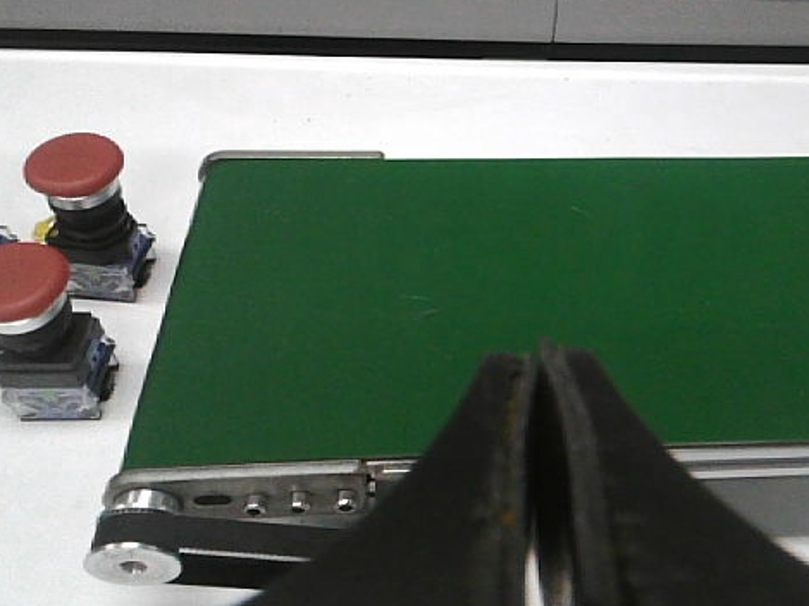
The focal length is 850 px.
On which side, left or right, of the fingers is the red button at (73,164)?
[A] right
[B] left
B

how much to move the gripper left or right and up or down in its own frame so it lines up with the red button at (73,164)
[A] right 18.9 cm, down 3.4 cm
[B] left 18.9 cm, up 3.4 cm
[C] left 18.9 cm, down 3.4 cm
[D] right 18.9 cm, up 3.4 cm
C

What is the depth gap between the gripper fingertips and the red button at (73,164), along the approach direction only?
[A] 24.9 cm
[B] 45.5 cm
A

